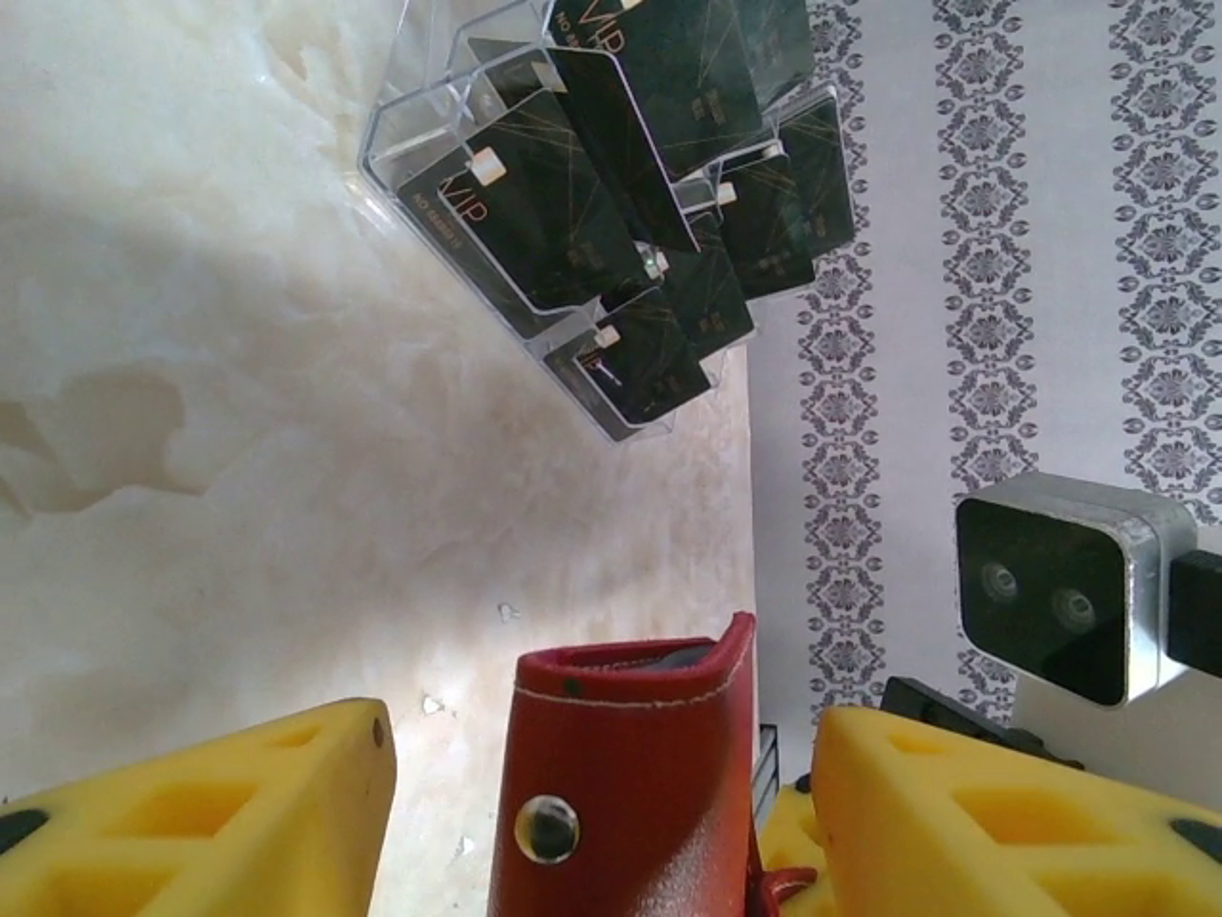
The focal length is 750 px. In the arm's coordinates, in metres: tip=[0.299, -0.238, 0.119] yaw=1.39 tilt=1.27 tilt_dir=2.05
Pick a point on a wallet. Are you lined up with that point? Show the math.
Wallet: at (625, 782)
Spot straight below the gripper: (52, 692)
Error right in the image: about -0.016 m, after correcting for the viewing angle (in raw pixels, the point is right of the landing spot)
Error up in the image: about -0.001 m
Image right, in the arm's axes = (cos(yaw), sin(yaw)) = (cos(1.39), sin(1.39)) = (0.180, 0.984)
Image up, in the arm's axes = (-sin(yaw), cos(yaw)) = (-0.984, 0.180)
Move = error right * image right + error up * image up = -0.016 * (0.180, 0.984) + (-0.001) * (-0.984, 0.180) = (-0.002, -0.016) m
Goal = tip + move = (0.299, -0.238) + (-0.002, -0.016) = (0.297, -0.254) m
Distance to move = sqrt((-0.002)^2 + (-0.016)^2) = 0.016 m
Lined up (within 0.02 m)? 0.016 < 0.02, so yes
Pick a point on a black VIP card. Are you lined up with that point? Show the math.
Black VIP card: at (541, 211)
Spot straight below the gripper: (52, 692)
Error right in the image: about 0.111 m
Error up in the image: about 0.140 m
Image right, in the arm's axes = (cos(yaw), sin(yaw)) = (cos(1.39), sin(1.39)) = (0.180, 0.984)
Image up, in the arm's axes = (-sin(yaw), cos(yaw)) = (-0.984, 0.180)
Move = error right * image right + error up * image up = 0.111 * (0.180, 0.984) + 0.140 * (-0.984, 0.180) = (-0.118, 0.134) m
Goal = tip + move = (0.299, -0.238) + (-0.118, 0.134) = (0.181, -0.104) m
Distance to move = sqrt((-0.118)^2 + 0.134^2) = 0.179 m
Lined up (within 0.02 m)? 0.179 >= 0.02, so no
